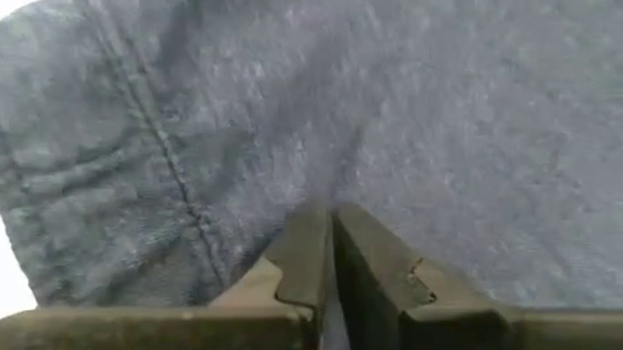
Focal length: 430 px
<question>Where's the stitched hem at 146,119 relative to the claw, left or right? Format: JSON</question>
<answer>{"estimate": "left"}</answer>
